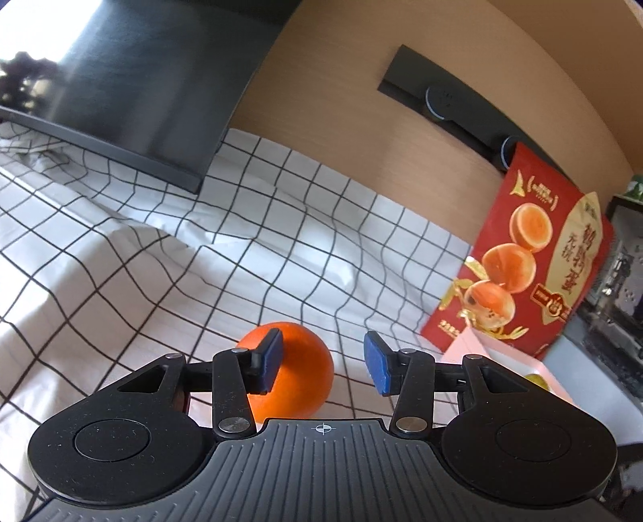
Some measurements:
the depth at the spot at pixel (362, 68)? No need to be exact.
about 371 millimetres
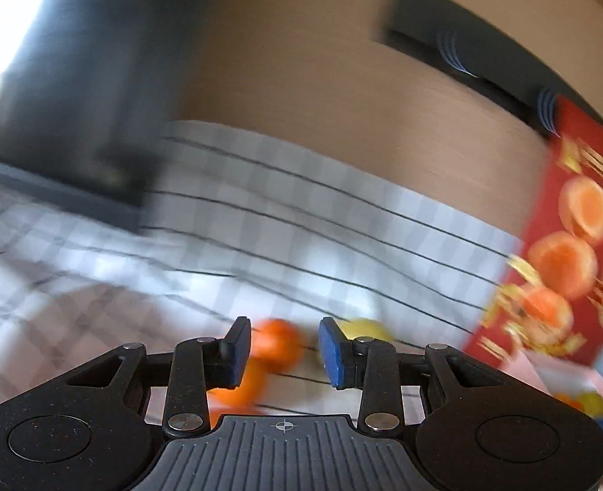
the depth at the spot at pixel (307, 331)? No need to be exact.
about 293 millimetres
